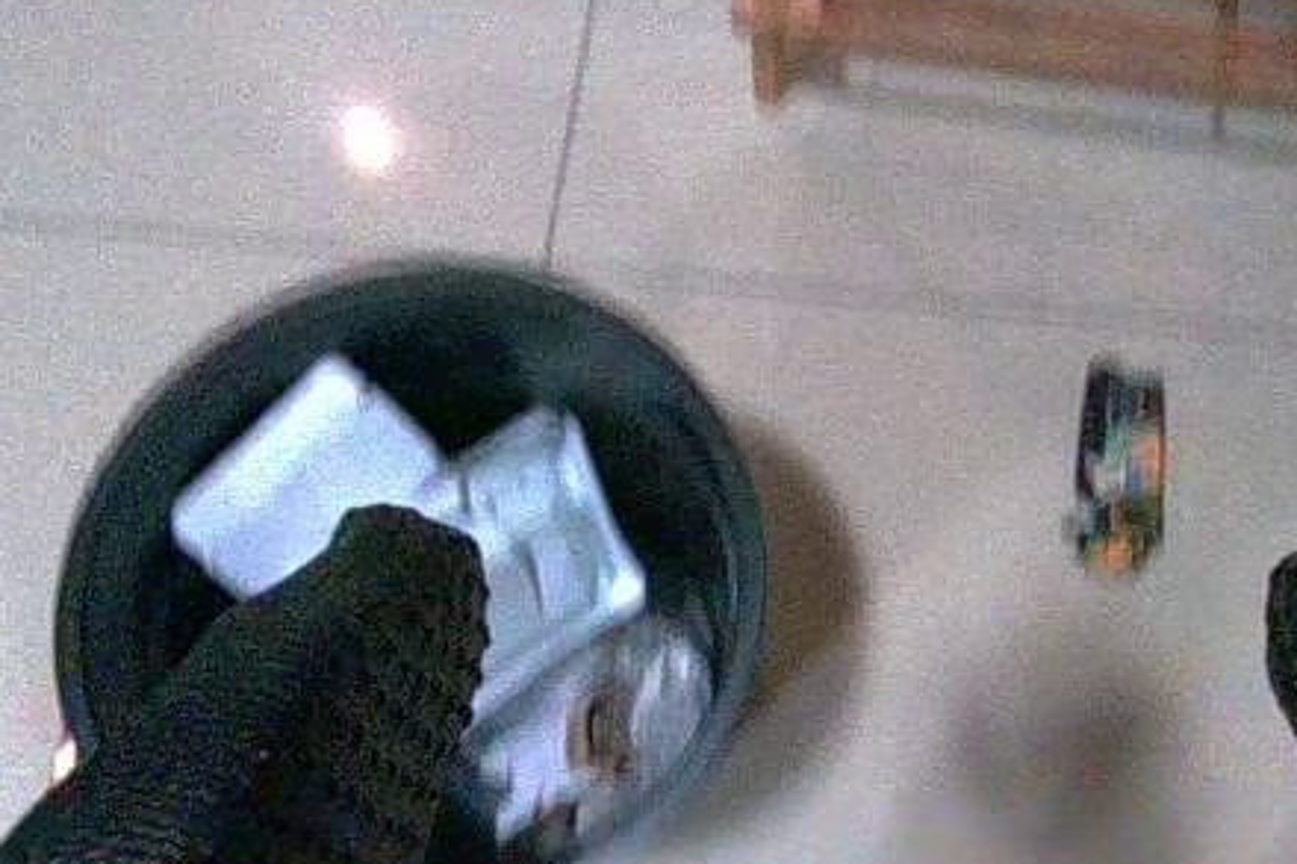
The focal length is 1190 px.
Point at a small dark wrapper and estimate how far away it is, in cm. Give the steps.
Location: (1118, 464)
Endpoints: (1117, 364), (1117, 573)
Apparent span = 573 - 364 = 209 px
Real span ≈ 12.1 cm
Distance = focal length × real span / apparent span = 1190 × 12.1 / 209 = 68.9 cm
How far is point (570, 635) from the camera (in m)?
0.559
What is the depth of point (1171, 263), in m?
0.717
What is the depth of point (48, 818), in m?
0.061
